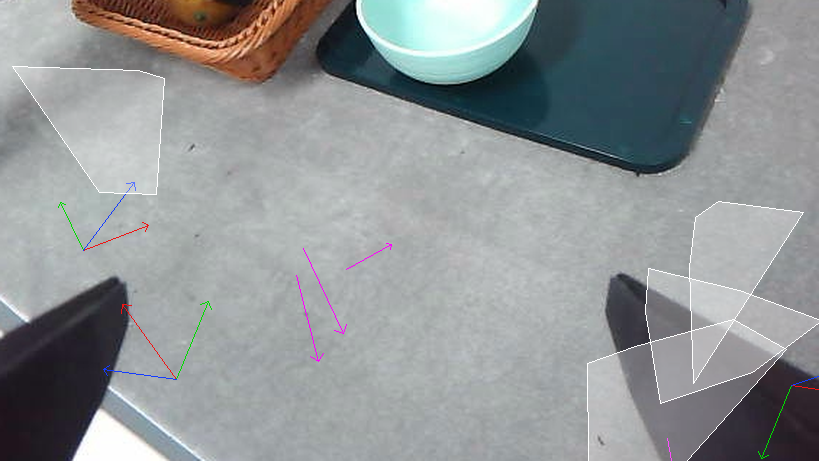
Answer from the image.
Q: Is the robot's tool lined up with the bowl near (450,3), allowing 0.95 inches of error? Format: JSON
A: {"estimate": false}
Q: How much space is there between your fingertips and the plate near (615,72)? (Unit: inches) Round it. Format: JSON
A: {"estimate_in": 14}
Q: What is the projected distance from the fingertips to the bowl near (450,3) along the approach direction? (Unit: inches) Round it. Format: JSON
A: {"estimate_in": 15}
